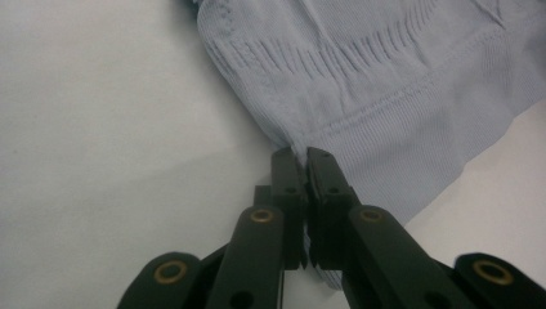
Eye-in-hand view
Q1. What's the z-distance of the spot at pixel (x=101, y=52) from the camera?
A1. 11.1 cm

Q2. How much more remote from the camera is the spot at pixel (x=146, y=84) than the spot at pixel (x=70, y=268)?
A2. 2.6 cm

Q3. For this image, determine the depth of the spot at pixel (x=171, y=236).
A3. 10.0 cm

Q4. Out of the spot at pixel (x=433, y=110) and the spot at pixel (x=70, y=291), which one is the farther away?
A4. the spot at pixel (x=433, y=110)

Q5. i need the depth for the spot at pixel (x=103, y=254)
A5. 9.2 cm

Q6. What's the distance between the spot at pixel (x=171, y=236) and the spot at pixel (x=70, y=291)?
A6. 3.3 cm

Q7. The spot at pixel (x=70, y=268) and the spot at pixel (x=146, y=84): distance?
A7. 7.1 cm

